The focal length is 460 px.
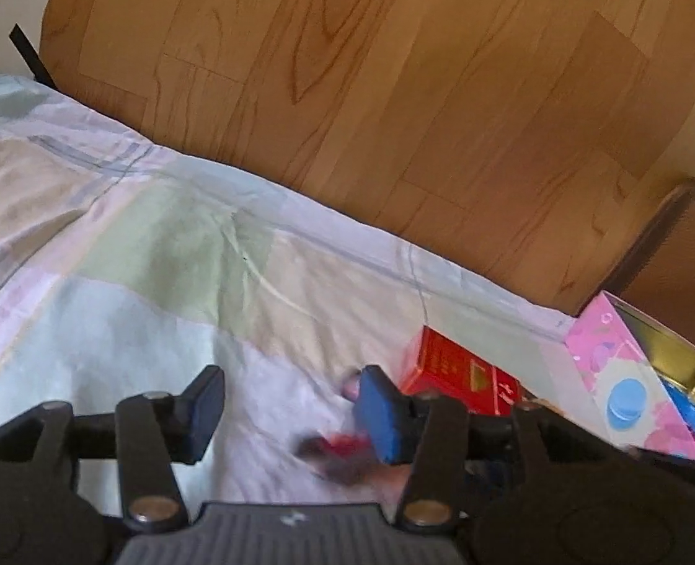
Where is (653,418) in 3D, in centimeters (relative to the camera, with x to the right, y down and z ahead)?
(26.2, 11.4, 31.6)

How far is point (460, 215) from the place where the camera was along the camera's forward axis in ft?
1.589

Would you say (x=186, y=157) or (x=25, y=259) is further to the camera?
(x=186, y=157)

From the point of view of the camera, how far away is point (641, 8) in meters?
0.346

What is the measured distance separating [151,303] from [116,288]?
21mm

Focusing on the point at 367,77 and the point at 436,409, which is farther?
the point at 367,77

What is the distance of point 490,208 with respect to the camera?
48.1cm

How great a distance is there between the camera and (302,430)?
221 millimetres

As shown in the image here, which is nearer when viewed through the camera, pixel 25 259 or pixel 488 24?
pixel 25 259

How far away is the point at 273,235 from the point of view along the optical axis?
0.351m

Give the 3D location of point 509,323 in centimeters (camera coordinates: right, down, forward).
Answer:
(16.3, 4.1, 44.3)

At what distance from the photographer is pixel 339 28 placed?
14.48 inches

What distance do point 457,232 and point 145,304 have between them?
0.358 meters

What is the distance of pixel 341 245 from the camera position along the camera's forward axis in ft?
1.341

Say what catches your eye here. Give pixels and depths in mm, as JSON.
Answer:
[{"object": "pink floral box", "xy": [624, 378], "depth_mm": 369}, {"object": "patchwork bedsheet", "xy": [66, 241], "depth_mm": 241}, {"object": "red box", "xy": [457, 374], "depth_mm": 288}, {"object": "wood-grain board", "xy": [395, 55], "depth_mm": 382}]

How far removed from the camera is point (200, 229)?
0.998ft

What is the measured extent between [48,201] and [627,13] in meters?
0.551

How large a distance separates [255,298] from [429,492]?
0.758 ft
